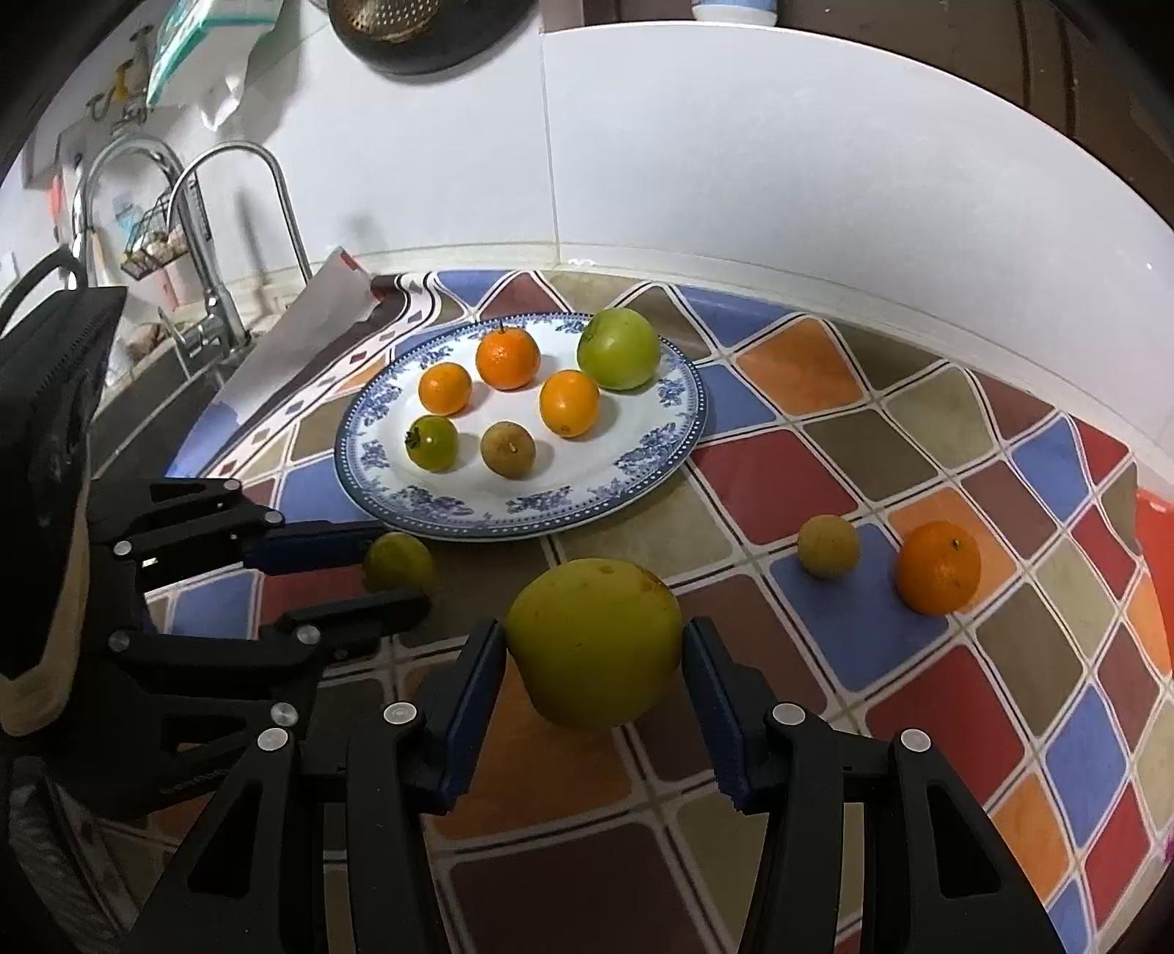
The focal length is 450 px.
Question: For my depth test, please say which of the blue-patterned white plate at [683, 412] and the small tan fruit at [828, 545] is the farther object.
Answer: The blue-patterned white plate

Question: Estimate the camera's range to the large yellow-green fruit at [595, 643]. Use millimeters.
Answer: Approximately 102 millimeters

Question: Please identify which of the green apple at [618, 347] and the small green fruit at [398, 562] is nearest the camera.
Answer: The small green fruit

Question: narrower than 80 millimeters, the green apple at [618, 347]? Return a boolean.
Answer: True

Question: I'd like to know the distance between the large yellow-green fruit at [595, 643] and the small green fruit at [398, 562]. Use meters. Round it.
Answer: Approximately 0.09 meters

